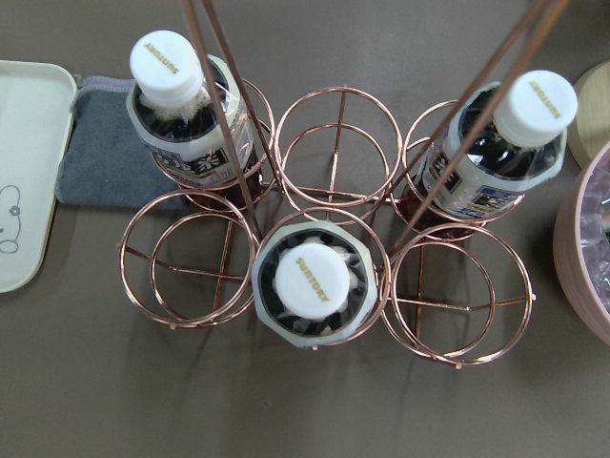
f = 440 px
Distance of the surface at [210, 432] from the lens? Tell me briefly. The surface at [210, 432] sits 36.3 centimeters from the camera.
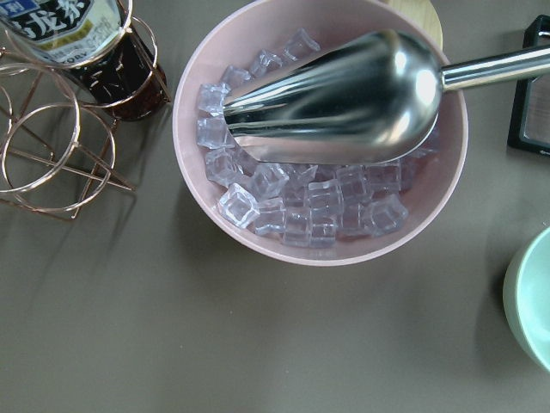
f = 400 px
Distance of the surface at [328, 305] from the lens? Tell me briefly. The surface at [328, 305] sits 34.1 centimeters from the camera.
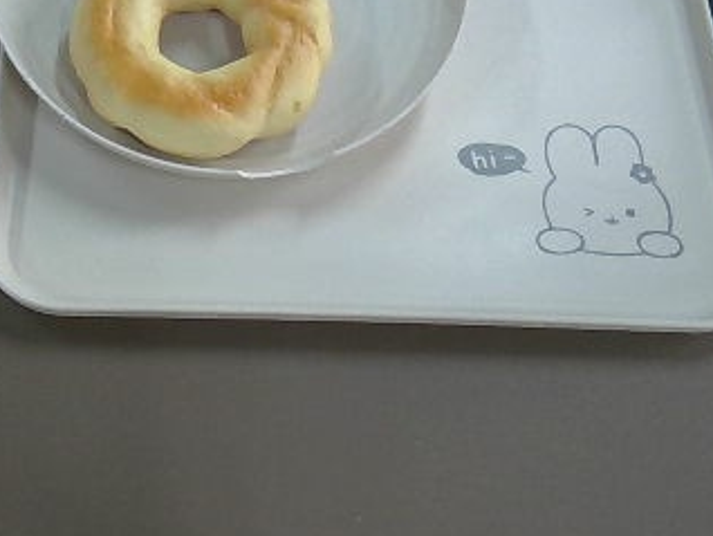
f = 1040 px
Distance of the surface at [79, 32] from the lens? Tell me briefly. The surface at [79, 32] sits 39.9 centimeters from the camera.
